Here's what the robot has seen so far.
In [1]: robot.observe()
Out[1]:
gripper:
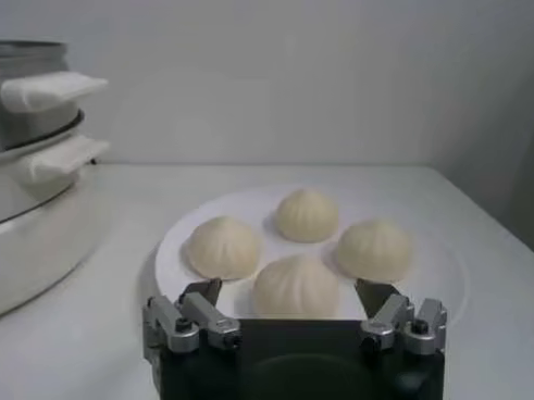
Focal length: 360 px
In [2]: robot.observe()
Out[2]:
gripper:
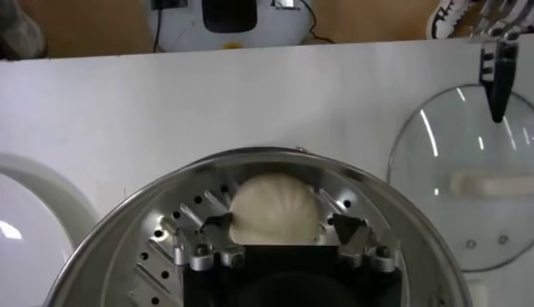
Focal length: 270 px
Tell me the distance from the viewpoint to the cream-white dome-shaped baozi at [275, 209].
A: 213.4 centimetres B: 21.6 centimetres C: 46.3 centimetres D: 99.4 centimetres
B

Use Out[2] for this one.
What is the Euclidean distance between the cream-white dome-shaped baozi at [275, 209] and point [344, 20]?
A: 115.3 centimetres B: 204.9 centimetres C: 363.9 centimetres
A

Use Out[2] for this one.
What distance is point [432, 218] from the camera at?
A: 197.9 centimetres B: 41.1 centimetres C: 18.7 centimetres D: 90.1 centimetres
B

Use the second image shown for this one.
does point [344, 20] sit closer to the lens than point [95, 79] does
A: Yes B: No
B

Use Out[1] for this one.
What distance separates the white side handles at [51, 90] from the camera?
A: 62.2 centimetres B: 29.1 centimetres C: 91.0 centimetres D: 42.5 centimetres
B

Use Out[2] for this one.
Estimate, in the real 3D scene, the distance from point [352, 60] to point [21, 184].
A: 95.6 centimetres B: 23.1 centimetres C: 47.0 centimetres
C

